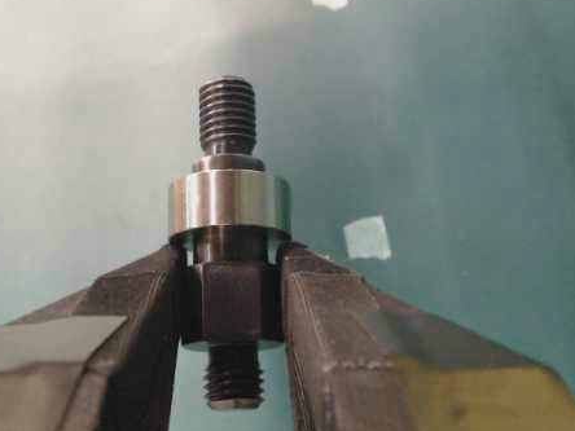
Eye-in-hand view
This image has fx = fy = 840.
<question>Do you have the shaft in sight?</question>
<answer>yes</answer>
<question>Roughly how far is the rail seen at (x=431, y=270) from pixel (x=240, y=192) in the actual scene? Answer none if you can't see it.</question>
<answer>none</answer>
